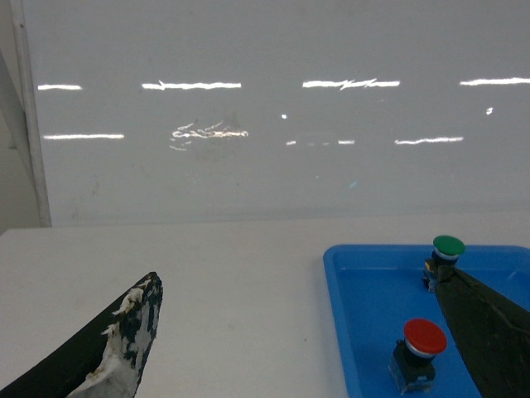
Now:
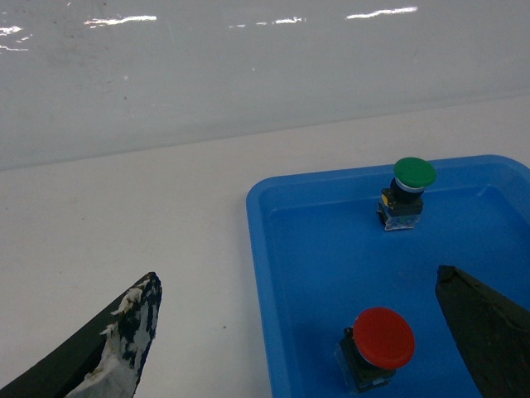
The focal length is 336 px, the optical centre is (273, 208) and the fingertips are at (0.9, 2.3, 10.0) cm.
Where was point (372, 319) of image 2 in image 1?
[417, 325]
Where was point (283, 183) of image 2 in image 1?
[351, 249]
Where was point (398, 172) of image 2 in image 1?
[436, 243]
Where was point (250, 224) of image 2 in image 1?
[327, 273]
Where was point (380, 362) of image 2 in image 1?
[422, 350]
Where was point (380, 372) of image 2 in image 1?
[422, 370]
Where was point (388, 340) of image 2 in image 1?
[428, 338]
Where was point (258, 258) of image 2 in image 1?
[335, 293]
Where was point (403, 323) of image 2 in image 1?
[439, 330]
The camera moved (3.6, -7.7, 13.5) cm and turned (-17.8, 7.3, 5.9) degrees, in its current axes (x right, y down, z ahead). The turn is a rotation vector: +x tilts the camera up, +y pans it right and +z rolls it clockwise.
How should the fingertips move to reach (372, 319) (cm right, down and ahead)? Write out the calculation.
In image 1: (417, 325)
Lens distortion: small
Corrected for the turn = (417, 325) rotated by (17.8, -7.3, -5.9) degrees = (368, 202)
Parallax in y = 202 - 319 = -117 px
Pixels from centre = 202 - 208 = -6 px
Depth = (focal length * move down - pixels from centre * move ahead) / parallax = (336 * (-7.7) - (-6) * 13.5) / (-117) = (-2587.2 - (-81)) / (-117) = -2506.2 / (-117) = 21.4 cm
Right of the camera = (x - centre x) * depth / focal length = (372 - 273) * 21.4 / 336 = 6.3 cm
Down from the camera = (y - centre y) * depth / focal length = (319 - 208) * 21.4 / 336 = 7.1 cm
From the fingertips = (right, down, depth) - fingertips = (6.3, 7.1, 21.4) - (0.9, 2.3, 10.0) = (5.4, 4.8, 11.4) cm
Between the fingers? no
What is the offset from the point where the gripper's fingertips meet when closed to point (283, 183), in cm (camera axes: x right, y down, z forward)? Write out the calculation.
In image 1: (351, 249)
Lens distortion: small
Corrected for the turn = (351, 249) rotated by (17.8, -7.3, -5.9) degrees = (306, 138)
Parallax in y = 138 - 183 = -45 px
Pixels from centre = 138 - 208 = -70 px
Depth = (focal length * move down - pixels from centre * move ahead) / parallax = (336 * (-7.7) - (-70) * 13.5) / (-45) = (-2587.2 - (-945)) / (-45) = -1642.2 / (-45) = 36.5 cm
Right of the camera = (x - centre x) * depth / focal length = (283 - 273) * 36.5 / 336 = 1.1 cm
Down from the camera = (y - centre y) * depth / focal length = (183 - 208) * 36.5 / 336 = -2.7 cm
From the fingertips = (right, down, depth) - fingertips = (1.1, -2.7, 36.5) - (0.9, 2.3, 10.0) = (0.2, -5.0, 26.5) cm
Between the fingers? no
